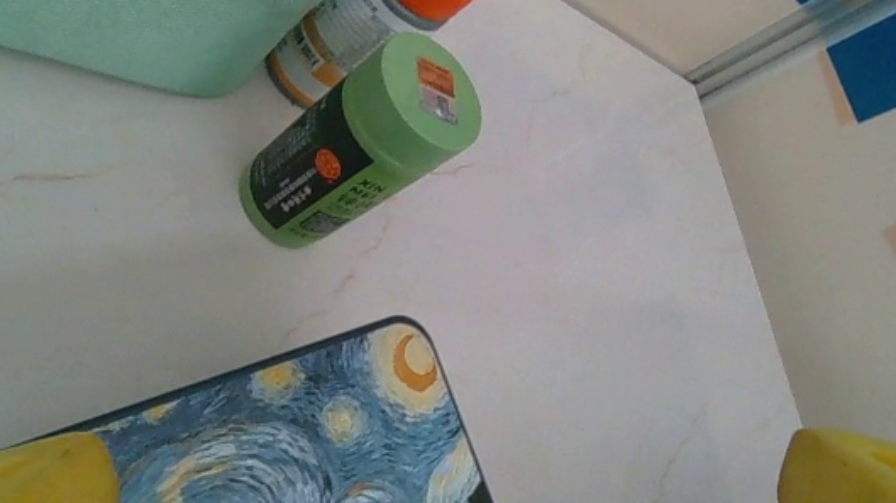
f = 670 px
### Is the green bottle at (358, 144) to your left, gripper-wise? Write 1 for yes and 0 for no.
1

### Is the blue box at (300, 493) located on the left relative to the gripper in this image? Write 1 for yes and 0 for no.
1

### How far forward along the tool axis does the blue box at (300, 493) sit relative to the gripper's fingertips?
around 63 millimeters

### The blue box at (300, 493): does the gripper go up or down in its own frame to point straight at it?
down

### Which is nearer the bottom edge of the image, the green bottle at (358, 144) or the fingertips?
the fingertips

